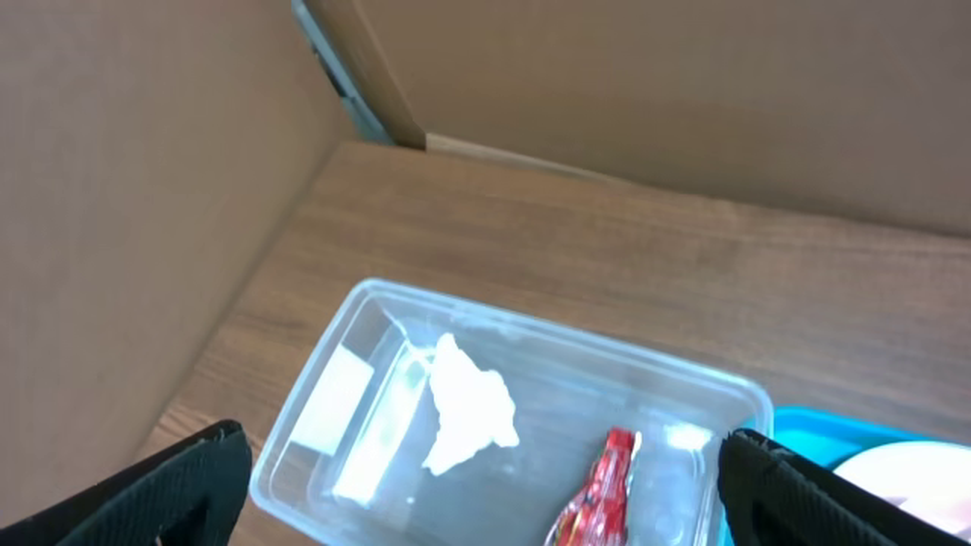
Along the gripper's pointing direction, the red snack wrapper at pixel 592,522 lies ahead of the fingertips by 16.6 cm.
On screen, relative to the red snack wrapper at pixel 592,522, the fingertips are higher.
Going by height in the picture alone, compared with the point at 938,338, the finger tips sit lower.
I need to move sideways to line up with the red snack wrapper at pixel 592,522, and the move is 7.6 cm to the right.
